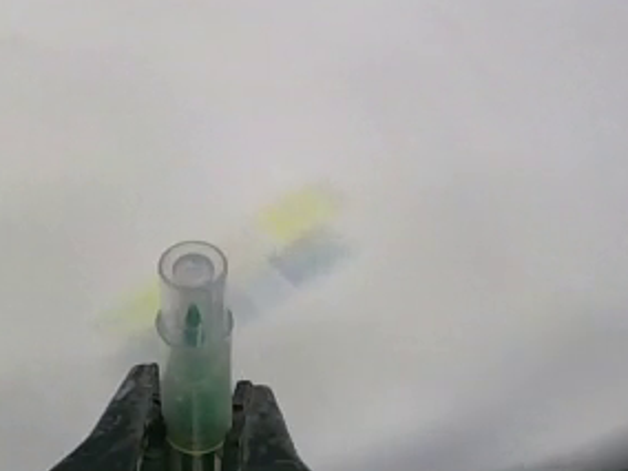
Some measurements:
The depth at the point at 140,343 is 0.394 meters.
Seen from the camera, the point at 620,394 lies at a depth of 0.568 meters.
Between the point at 21,469 and the point at 310,427, the one closer to the camera is the point at 21,469.
The camera is separated from the point at 578,396 by 0.546 meters.
The point at 142,71 sits 0.422 meters from the camera.
